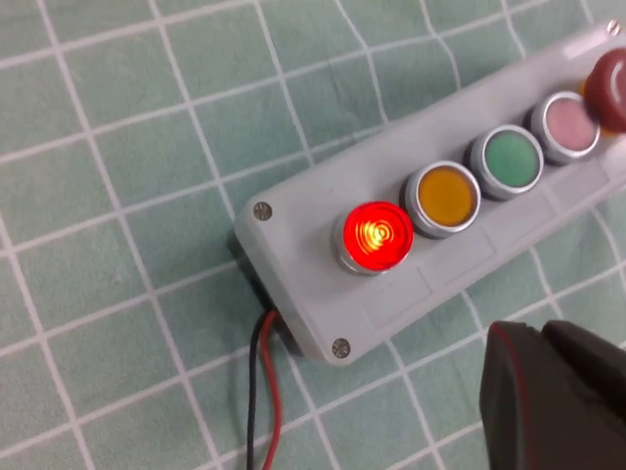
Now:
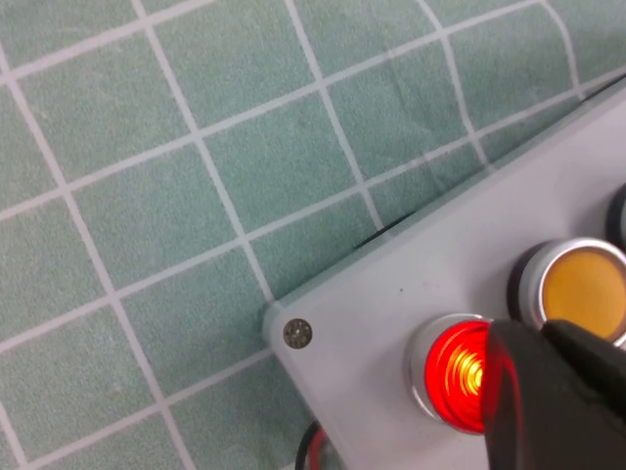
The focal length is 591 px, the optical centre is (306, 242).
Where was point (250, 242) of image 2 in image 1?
[223, 183]
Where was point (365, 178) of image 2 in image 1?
[309, 146]
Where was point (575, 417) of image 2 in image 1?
on the gripper
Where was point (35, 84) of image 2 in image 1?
[75, 56]
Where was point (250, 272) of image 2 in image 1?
[223, 205]
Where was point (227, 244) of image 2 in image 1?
[206, 183]
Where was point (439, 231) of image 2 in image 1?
[357, 155]
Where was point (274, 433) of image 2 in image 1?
[234, 322]
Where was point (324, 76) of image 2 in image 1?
[283, 72]
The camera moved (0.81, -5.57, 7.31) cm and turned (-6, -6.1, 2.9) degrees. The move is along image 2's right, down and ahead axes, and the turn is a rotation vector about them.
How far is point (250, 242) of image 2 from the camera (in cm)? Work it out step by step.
In image 1: (223, 183)
Lens distortion: small
Without the rotation = (223, 183) rotated by (6, 6.1, -2.9) degrees = (281, 123)
Parallax in y = 123 − 242 = -119 px
Pixels from centre = 123 − 242 = -119 px
Depth = (focal length × move down − pixels from centre × move ahead) ÷ parallax = (591 × (-5.57) − (-119) × 7.31) ÷ (-119) = (-3291.87 − (-869.89)) ÷ (-119) = -2421.98 ÷ (-119) = 20.4 cm
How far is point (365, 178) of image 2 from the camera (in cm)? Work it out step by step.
In image 1: (309, 146)
Lens distortion: small
Without the rotation = (309, 146) rotated by (6, 6.1, -2.9) degrees = (366, 79)
Parallax in y = 79 − 178 = -99 px
Pixels from centre = 79 − 242 = -163 px
Depth = (focal length × move down − pixels from centre × move ahead) ÷ parallax = (591 × (-5.57) − (-163) × 7.31) ÷ (-99) = (-3291.87 − (-1191.53)) ÷ (-99) = -2100.34 ÷ (-99) = 21.2 cm
